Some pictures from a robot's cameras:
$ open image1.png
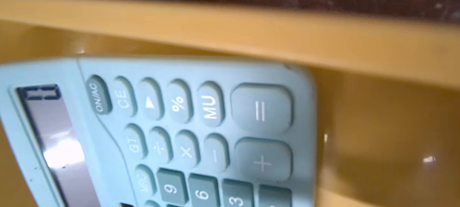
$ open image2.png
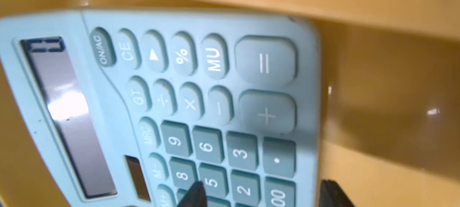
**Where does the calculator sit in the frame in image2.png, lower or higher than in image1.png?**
higher

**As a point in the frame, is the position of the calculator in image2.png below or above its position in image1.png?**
above

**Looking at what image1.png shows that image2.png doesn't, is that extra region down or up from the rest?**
up

